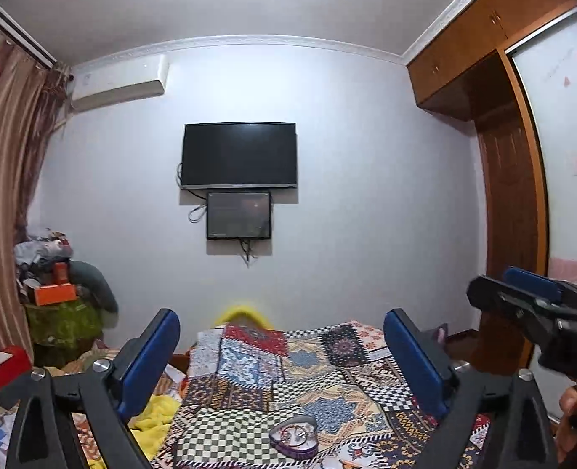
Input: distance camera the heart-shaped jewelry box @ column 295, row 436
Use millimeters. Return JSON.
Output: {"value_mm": 392}
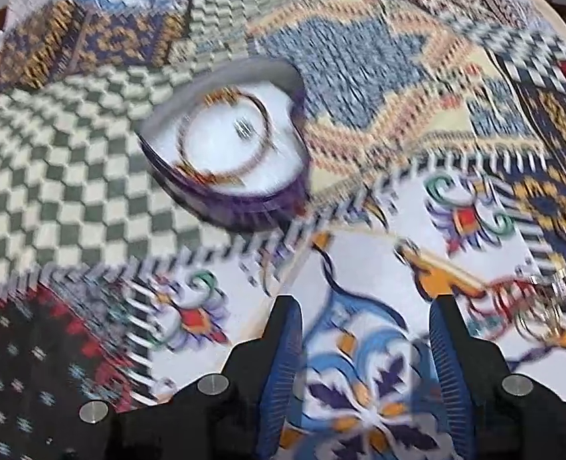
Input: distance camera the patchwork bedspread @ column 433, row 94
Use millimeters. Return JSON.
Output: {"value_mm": 236}
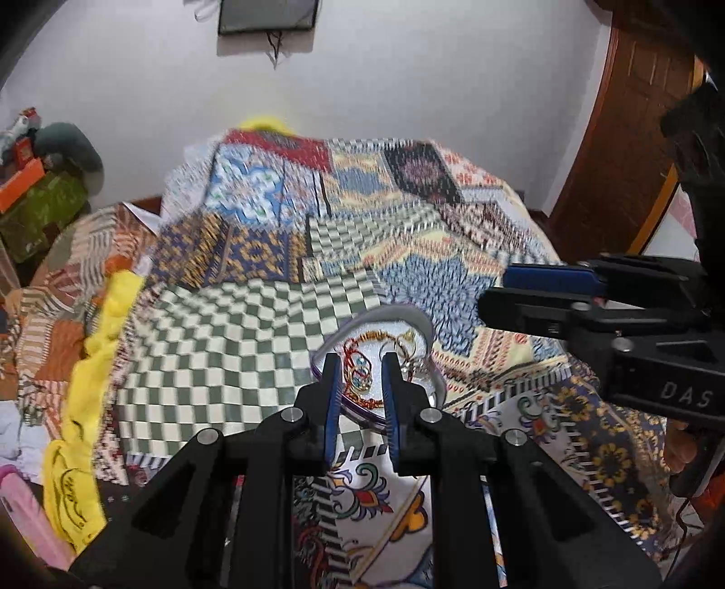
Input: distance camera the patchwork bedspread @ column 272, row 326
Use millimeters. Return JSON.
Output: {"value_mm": 245}
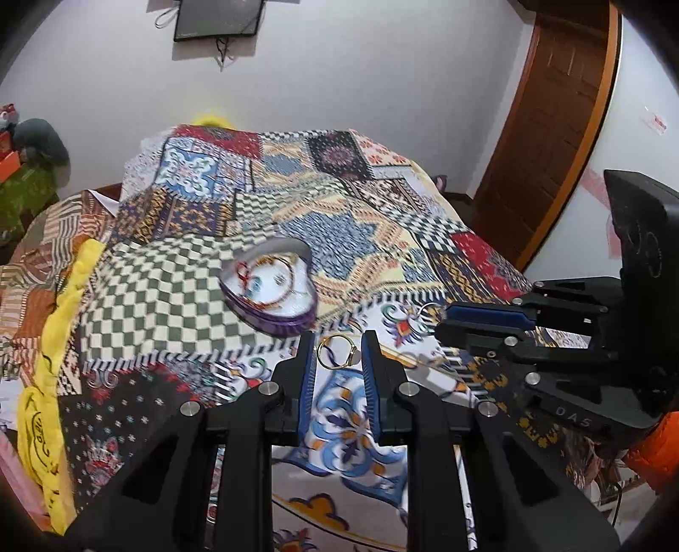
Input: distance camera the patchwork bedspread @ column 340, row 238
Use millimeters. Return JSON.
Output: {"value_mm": 333}
